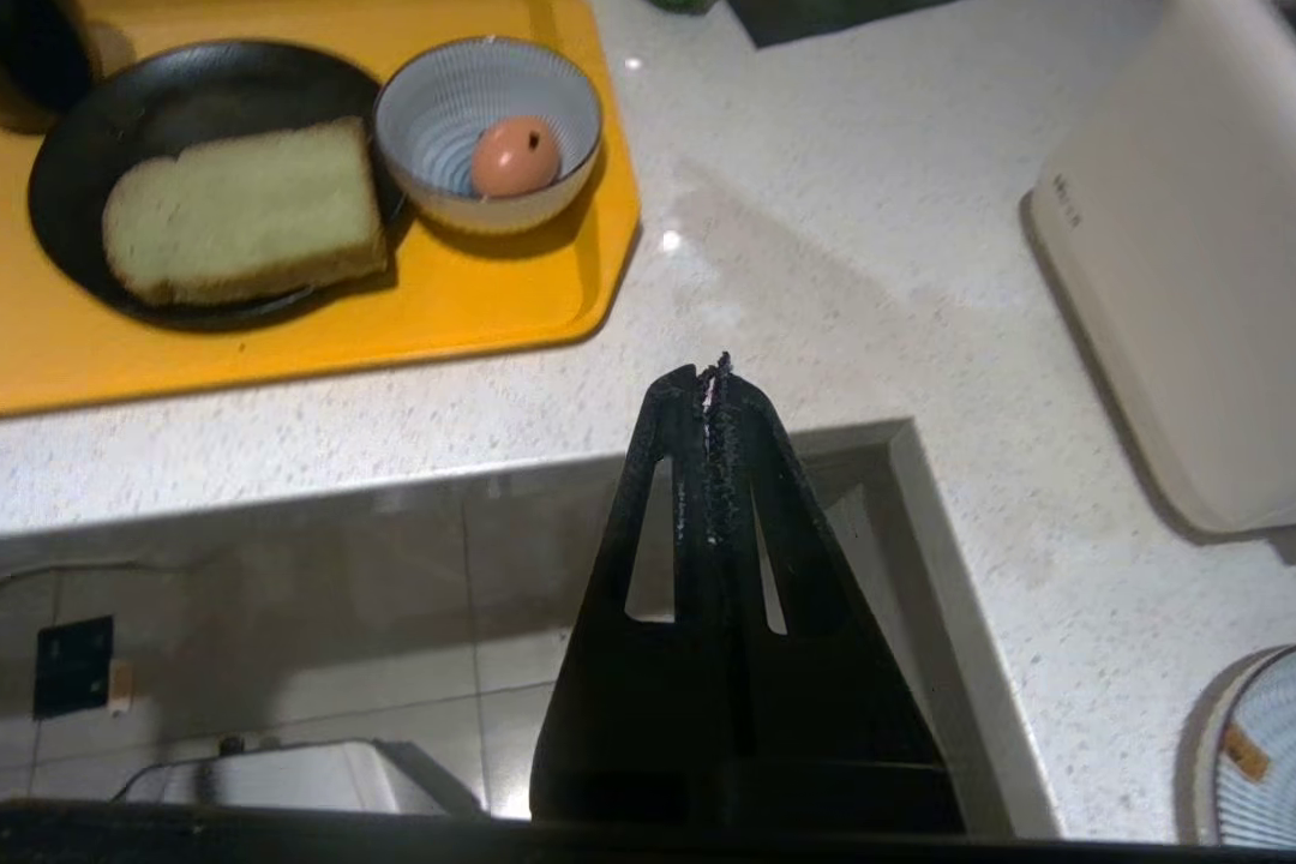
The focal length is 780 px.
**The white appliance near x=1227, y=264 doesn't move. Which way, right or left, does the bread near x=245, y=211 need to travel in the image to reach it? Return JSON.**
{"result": "right"}

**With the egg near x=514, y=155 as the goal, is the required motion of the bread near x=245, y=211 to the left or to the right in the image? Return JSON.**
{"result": "right"}

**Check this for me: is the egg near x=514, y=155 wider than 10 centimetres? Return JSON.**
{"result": false}

